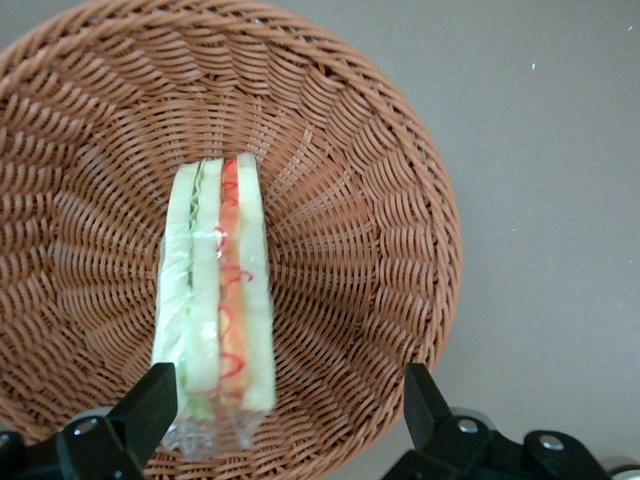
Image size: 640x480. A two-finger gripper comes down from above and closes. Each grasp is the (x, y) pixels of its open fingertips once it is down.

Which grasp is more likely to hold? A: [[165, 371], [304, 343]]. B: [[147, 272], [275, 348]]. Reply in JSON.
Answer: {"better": "A", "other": "finger_hits_object"}

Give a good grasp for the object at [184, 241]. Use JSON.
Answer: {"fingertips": [[135, 320], [291, 300]]}

